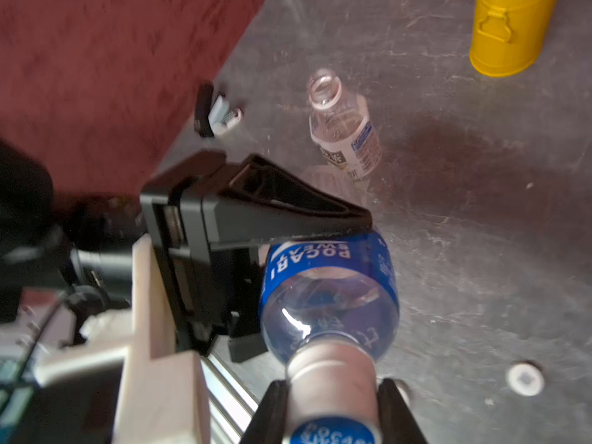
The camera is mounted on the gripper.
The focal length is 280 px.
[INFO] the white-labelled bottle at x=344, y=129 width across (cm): 6
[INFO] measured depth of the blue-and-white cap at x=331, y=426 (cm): 8
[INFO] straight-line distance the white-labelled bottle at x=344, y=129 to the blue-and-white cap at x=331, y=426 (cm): 24
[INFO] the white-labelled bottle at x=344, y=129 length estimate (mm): 116
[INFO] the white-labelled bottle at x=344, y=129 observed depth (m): 0.27
